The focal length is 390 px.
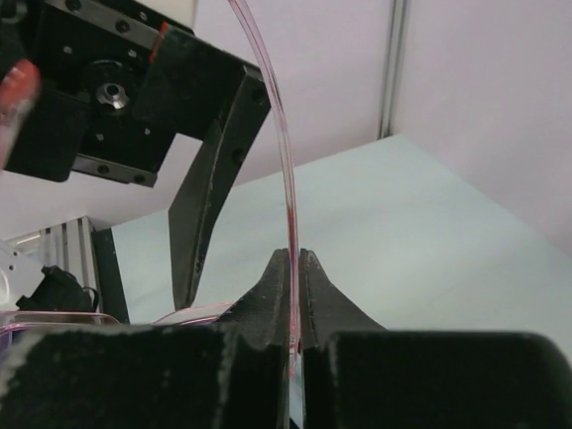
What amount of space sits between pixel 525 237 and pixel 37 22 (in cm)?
74.3

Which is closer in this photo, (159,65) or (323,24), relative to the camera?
(159,65)

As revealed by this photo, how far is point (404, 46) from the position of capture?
0.83 metres

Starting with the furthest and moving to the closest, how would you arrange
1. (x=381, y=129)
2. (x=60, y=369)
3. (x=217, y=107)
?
(x=381, y=129)
(x=217, y=107)
(x=60, y=369)

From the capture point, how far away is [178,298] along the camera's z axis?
0.19 metres

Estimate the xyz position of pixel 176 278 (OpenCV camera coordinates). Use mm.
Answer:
(-54, 32, 194)

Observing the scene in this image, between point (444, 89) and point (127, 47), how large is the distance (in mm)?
719

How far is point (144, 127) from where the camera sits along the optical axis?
21.5cm

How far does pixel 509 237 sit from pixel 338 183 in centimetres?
33.9

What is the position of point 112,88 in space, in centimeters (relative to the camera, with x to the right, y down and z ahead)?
(-8.7, -6.3, 19.5)

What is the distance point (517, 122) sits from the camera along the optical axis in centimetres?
63.9

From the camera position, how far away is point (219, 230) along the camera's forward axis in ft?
2.43

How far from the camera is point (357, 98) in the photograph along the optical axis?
35.41 inches

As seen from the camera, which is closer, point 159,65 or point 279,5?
point 159,65

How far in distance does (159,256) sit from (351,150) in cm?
49.3

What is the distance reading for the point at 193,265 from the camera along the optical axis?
186 millimetres

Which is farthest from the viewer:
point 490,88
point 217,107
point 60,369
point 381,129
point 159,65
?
point 381,129

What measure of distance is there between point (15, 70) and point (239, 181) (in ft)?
2.38

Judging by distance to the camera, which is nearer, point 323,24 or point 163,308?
point 163,308

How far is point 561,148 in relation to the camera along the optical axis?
0.59m

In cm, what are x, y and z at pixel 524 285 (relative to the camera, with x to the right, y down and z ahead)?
(37.8, 11.3, 59.6)

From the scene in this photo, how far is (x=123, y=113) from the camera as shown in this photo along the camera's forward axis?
0.675 ft

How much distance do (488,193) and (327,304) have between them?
768 millimetres
